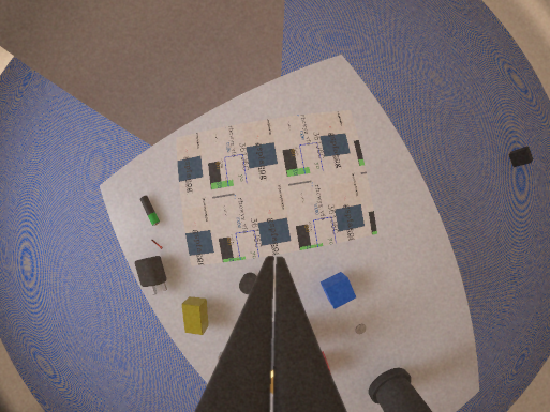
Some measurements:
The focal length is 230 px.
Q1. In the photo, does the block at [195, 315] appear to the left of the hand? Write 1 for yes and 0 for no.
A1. 1

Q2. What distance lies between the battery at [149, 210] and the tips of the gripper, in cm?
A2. About 29.8 centimeters.

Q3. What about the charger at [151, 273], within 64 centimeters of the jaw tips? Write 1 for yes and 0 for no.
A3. 1

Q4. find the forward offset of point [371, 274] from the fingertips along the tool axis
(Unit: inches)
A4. 5.8 inches ahead.

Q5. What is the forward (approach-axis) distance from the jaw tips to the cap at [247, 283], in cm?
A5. The cap at [247, 283]: 12.1 centimeters.

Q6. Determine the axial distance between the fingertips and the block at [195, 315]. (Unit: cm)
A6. 8.3 centimeters or so.

